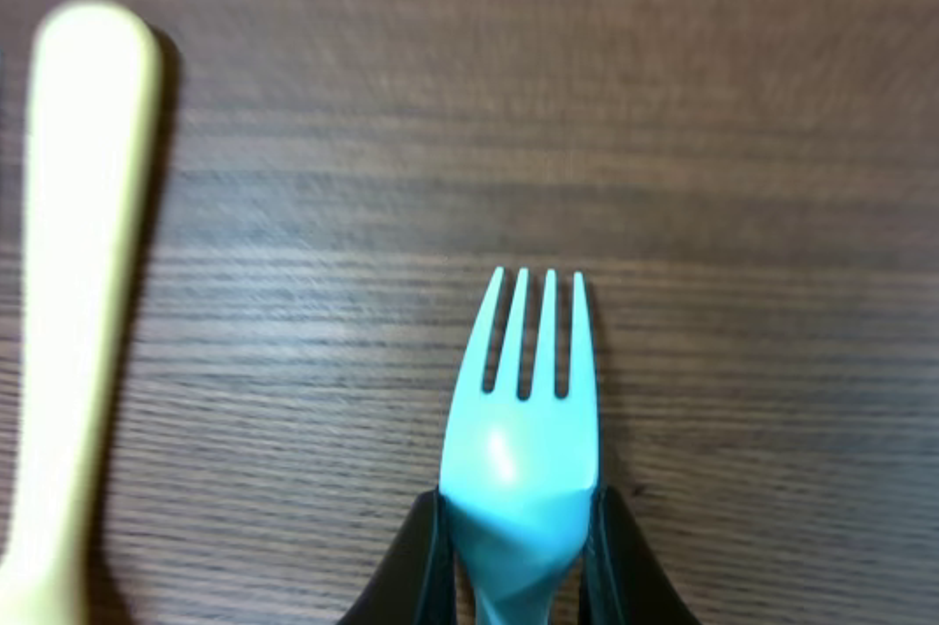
Q1. How should I move — left/right, up/down — so the gripper aims at the yellow utensil seen at <95, 60>?
A1. 3.3 inches to the left; 2.7 inches up

Q2. In the wrist cam view, is the fork seen at <520, 443> up or down from where the gripper points, and by how much?
A2. 0.3 inches up

Q3. How far is it, along the gripper's heading, from the fingertips to the fork seen at <520, 443>?
A3. 0.3 inches

Q4. Forward distance along the gripper's pointing direction, fingertips to the yellow utensil seen at <95, 60>?
A4. 2.0 inches

